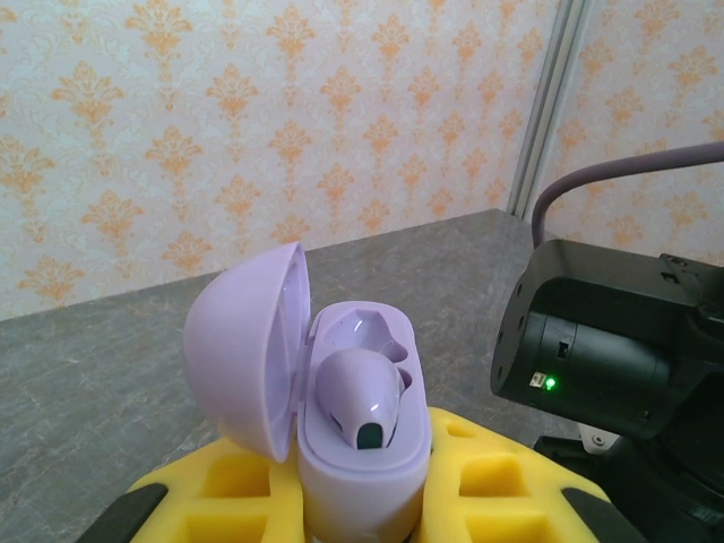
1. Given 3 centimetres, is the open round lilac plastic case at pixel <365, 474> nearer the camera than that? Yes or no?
No
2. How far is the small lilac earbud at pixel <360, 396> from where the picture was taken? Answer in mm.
61 millimetres
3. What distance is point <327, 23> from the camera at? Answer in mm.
523 millimetres
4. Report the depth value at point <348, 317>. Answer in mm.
92 millimetres
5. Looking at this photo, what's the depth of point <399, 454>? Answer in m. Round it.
0.06 metres
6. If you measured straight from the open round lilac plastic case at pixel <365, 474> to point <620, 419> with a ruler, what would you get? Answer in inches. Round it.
6 inches
